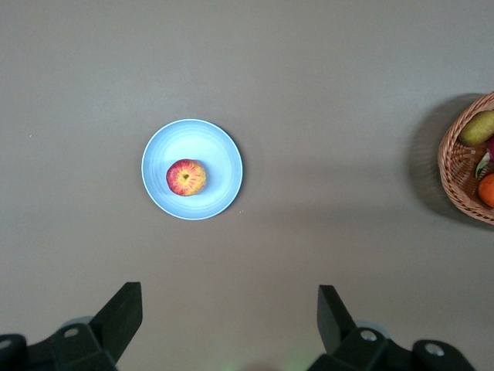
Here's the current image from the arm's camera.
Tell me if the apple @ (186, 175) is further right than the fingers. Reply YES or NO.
NO.

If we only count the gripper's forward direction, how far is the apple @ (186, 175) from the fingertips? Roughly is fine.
15 in.

